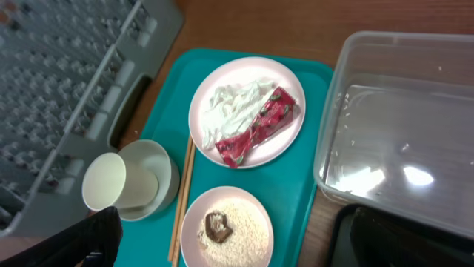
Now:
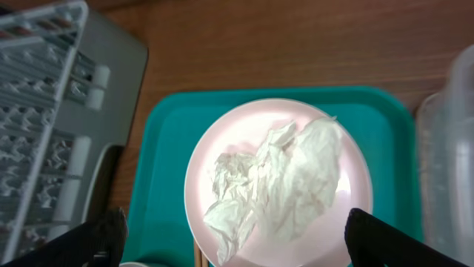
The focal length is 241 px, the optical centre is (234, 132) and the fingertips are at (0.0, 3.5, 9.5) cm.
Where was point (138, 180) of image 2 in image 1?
[157, 103]
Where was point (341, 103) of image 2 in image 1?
[303, 71]
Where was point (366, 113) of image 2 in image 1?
[315, 80]
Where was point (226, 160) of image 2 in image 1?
[222, 90]
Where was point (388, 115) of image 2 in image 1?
[327, 82]
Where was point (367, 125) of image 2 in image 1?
[315, 87]
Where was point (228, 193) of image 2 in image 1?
[219, 105]
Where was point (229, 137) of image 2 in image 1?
[228, 77]
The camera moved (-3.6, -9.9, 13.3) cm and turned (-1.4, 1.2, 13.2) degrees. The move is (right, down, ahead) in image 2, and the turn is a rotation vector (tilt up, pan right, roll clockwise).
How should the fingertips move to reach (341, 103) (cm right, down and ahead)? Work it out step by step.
In image 1: (303, 71)
Lens distortion: small
Without the rotation = (303, 71) rotated by (1.4, -1.2, -13.2) degrees = (282, 51)
Disparity in x = 282 - 341 = -59 px
Pixels from centre = 282 - 234 = 48 px
Depth = (focal length * move right - pixels from centre * move ahead) / disparity = (241 * (-3.6) - 48 * 13.3) / (-59) = (-867.6 - 638.4) / (-59) = -1506 / (-59) = 25.5 cm
Right of the camera = (x - centre x) * depth / focal length = (341 - 234) * 25.5 / 241 = 11.3 cm
Down from the camera = (y - centre y) * depth / focal length = (103 - 132) * 25.5 / 241 = -3.1 cm
From the fingertips = (right, down, depth) - fingertips = (11.3, -3.1, 25.5) - (0.0, 3.5, 9.5) = (11.3, -6.6, 16.0) cm
Is that point where the fingertips would close? no
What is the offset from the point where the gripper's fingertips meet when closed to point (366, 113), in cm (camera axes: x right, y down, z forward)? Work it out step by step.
In image 1: (315, 80)
Lens distortion: small
Without the rotation = (315, 80) rotated by (1.4, -1.2, -13.2) degrees = (295, 58)
Disparity in x = 295 - 366 = -71 px
Pixels from centre = 295 - 234 = 61 px
Depth = (focal length * move right - pixels from centre * move ahead) / disparity = (241 * (-3.6) - 61 * 13.3) / (-71) = (-867.6 - 811.3) / (-71) = -1678.9 / (-71) = 23.6 cm
Right of the camera = (x - centre x) * depth / focal length = (366 - 234) * 23.6 / 241 = 12.9 cm
Down from the camera = (y - centre y) * depth / focal length = (113 - 132) * 23.6 / 241 = -1.9 cm
From the fingertips = (right, down, depth) - fingertips = (12.9, -1.9, 23.6) - (0.0, 3.5, 9.5) = (12.9, -5.4, 14.1) cm
Is that point where the fingertips would close? no
